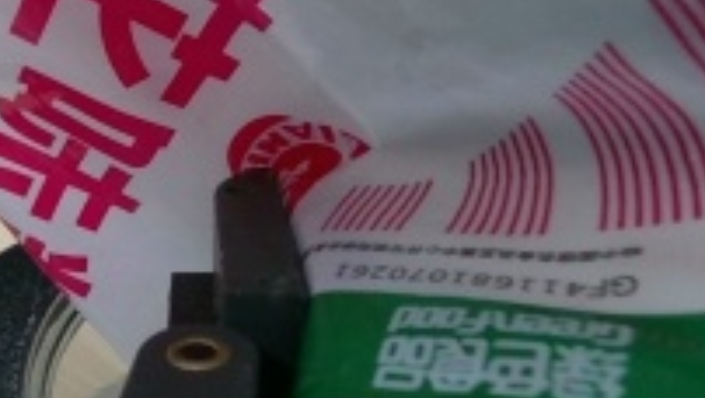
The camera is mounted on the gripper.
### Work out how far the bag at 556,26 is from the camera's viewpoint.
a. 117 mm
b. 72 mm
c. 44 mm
b

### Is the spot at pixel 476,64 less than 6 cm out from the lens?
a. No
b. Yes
a

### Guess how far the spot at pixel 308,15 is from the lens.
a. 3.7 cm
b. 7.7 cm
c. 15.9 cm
b

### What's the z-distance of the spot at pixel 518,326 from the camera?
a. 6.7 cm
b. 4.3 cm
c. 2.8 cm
a

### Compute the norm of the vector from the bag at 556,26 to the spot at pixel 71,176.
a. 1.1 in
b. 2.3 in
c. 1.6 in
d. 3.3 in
b

